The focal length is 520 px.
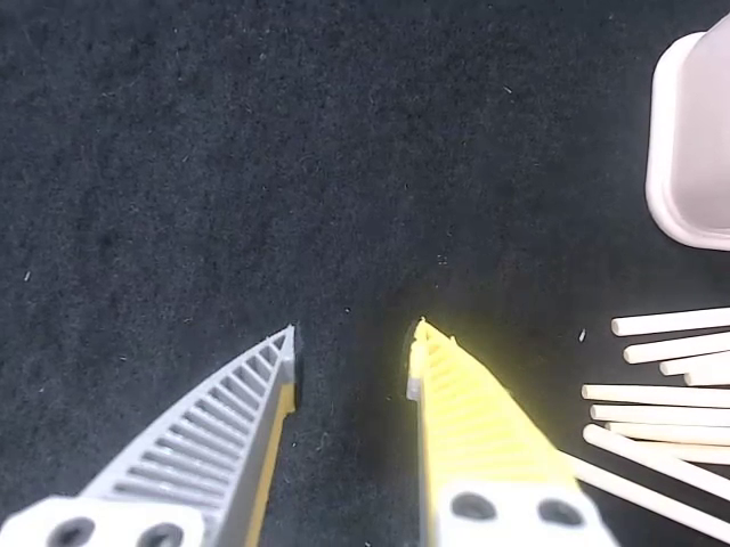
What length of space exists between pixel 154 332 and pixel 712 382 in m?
0.177

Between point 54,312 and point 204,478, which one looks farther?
point 54,312

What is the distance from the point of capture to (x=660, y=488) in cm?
16.0

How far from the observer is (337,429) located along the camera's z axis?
0.163 meters

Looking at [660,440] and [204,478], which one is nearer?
[204,478]

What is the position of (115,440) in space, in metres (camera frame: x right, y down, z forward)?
(-0.074, 0.054, 0.163)

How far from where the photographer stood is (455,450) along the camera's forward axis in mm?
95

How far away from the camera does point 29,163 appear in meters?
0.173

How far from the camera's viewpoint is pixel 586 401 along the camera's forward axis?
16.4cm

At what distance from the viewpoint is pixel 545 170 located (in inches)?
6.79

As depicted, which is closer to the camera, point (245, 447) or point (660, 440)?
point (245, 447)

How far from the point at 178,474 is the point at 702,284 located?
0.167 m

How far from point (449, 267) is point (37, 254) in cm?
13.4

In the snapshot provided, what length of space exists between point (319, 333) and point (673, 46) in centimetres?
15.0

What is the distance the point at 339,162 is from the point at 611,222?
92 millimetres

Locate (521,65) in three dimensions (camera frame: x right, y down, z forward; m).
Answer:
(0.058, -0.068, 0.177)

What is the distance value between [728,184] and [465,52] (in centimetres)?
8.9

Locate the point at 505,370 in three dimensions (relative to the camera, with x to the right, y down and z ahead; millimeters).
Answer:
(49, 33, 165)

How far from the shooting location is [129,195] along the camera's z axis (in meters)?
0.172

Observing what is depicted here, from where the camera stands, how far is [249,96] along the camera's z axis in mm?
176

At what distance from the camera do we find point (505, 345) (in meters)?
0.166
